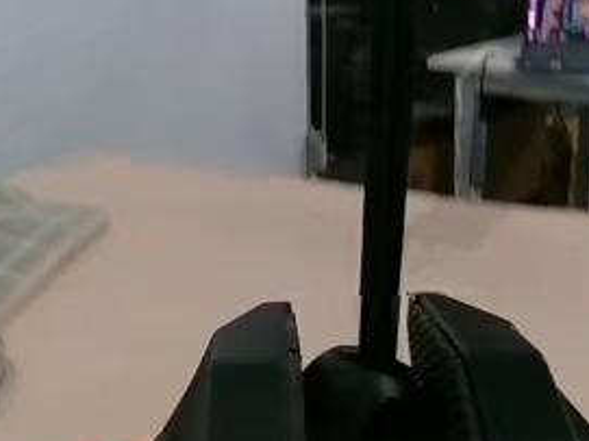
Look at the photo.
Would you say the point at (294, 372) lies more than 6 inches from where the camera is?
No
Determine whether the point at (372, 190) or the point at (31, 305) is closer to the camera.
Out of the point at (372, 190) and the point at (31, 305), closest to the camera is the point at (372, 190).
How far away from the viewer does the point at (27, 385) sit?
The distance between the lens and the point at (27, 385) is 16 inches.
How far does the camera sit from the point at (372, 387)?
In this image, the depth of the point at (372, 387) is roughly 3 inches.
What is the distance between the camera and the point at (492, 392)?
Along the camera's viewing axis, the point at (492, 392) is 3 inches out.
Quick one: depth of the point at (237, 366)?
The point at (237, 366) lies at roughly 3 inches from the camera.
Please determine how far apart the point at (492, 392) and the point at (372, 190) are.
The point at (372, 190) lies at a distance from the point at (492, 392) of about 1 inch.
